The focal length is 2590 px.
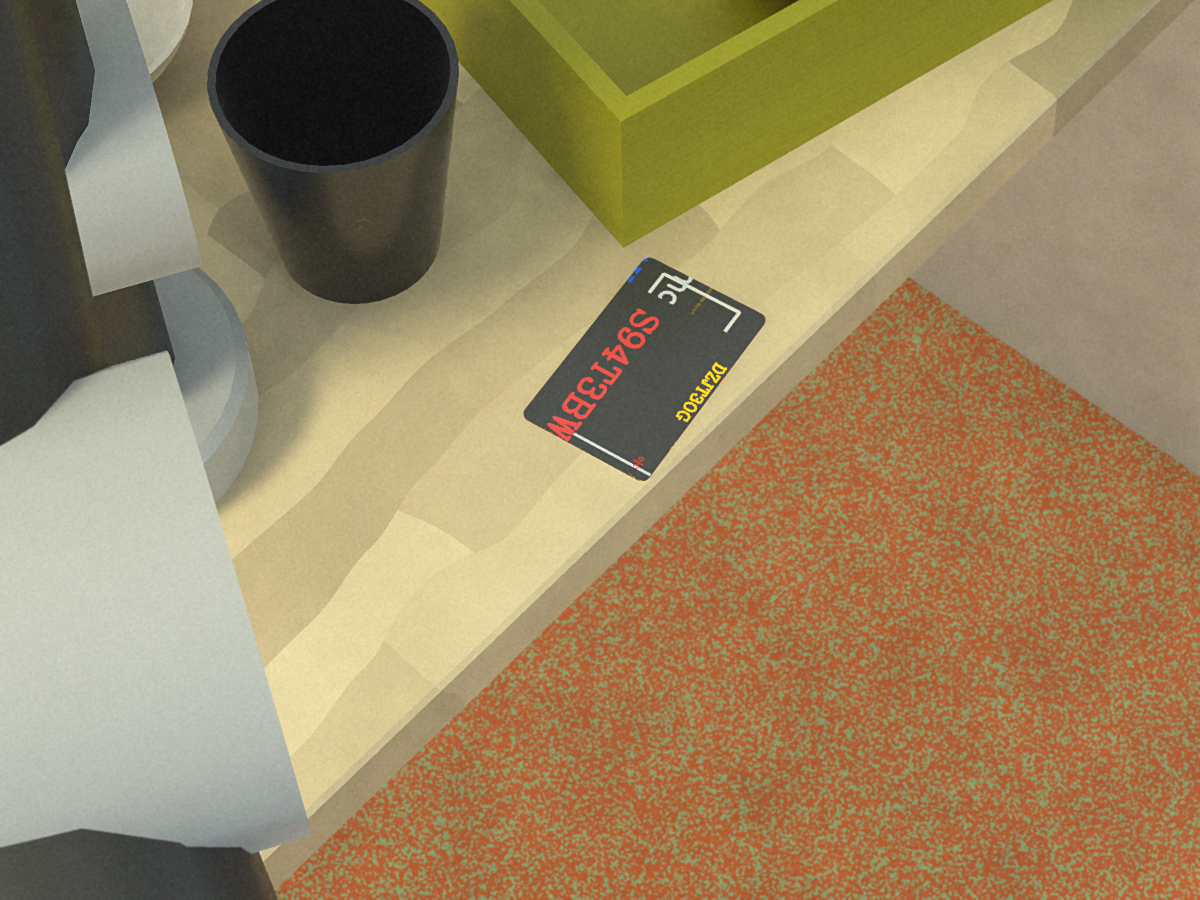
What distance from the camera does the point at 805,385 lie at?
1911 millimetres

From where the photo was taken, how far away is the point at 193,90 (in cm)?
103.2

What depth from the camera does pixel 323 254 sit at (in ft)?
3.086

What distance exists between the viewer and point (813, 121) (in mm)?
1003

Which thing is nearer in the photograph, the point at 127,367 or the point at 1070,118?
the point at 127,367

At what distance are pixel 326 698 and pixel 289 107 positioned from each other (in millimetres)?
228

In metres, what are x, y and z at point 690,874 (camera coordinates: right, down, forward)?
(0.060, 0.280, 1.707)

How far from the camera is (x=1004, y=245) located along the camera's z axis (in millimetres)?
1843

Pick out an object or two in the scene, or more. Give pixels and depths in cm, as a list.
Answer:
- card [644, 368]: 95.5 cm

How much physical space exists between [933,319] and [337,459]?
1.066 meters

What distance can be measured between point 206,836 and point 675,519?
4.597ft

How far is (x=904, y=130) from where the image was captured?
1014 mm

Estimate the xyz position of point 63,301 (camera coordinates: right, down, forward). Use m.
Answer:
(-0.097, -0.027, 0.469)

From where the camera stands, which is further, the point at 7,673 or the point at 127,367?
the point at 127,367

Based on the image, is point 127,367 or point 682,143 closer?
point 127,367

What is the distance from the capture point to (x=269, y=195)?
0.915 m

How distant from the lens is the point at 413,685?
888 millimetres

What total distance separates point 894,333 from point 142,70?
1.204 meters
